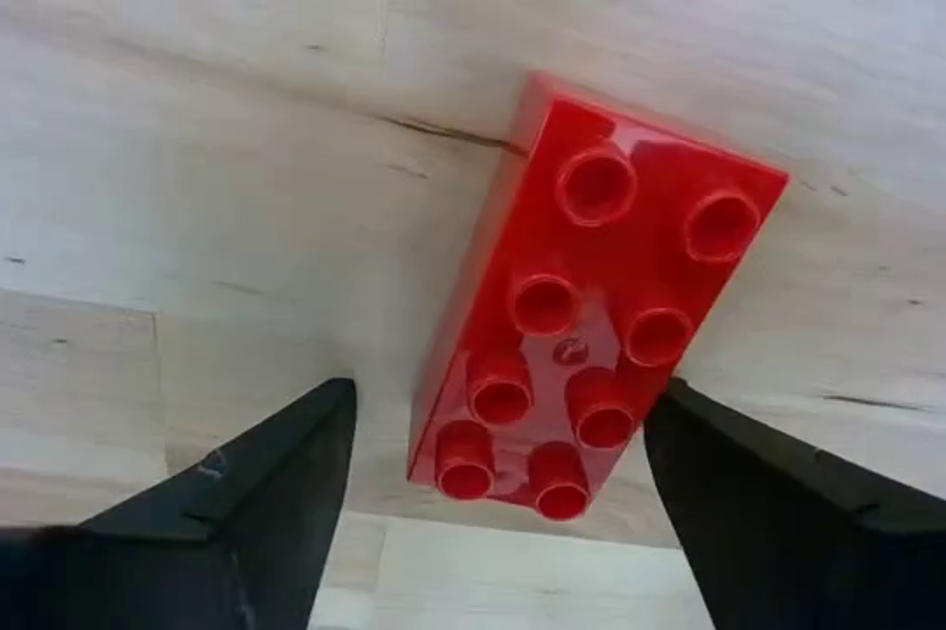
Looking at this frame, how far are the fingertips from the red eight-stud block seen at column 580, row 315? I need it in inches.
1.4 in
